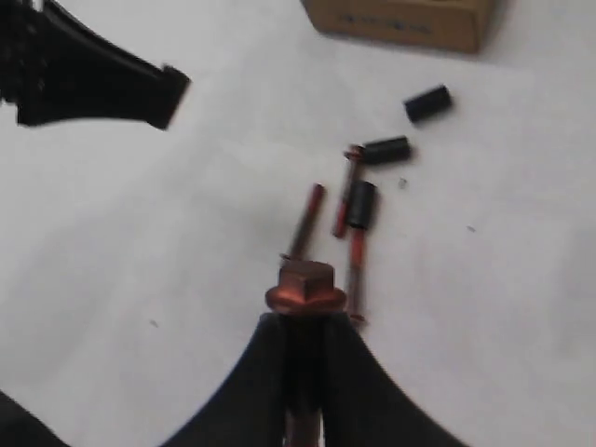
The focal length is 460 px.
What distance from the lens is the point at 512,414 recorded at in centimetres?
28.1

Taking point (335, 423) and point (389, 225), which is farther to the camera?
point (389, 225)

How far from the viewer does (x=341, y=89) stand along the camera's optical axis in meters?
0.40

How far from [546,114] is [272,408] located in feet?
1.07

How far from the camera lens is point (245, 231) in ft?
1.28

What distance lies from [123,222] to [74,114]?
237 millimetres

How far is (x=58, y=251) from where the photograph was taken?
0.46m

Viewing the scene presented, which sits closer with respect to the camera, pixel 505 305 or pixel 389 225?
pixel 505 305

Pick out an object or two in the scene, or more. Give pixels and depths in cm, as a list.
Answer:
- copper bolt (305, 284): 10.1 cm
- white tabletop (140, 242): 42.6 cm
- cardboard box (409, 22): 36.3 cm

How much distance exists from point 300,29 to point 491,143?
209 mm

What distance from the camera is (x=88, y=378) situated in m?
0.40

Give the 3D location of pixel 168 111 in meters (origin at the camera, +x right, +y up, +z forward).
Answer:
(-0.068, 0.047, 0.232)

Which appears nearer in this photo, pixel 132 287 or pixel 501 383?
pixel 501 383

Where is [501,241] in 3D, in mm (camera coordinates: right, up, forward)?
(135, -26, 315)

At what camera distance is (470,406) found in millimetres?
290

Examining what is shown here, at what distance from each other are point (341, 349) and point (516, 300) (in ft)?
0.80

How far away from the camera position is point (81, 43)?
20.5 cm

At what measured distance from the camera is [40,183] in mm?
496
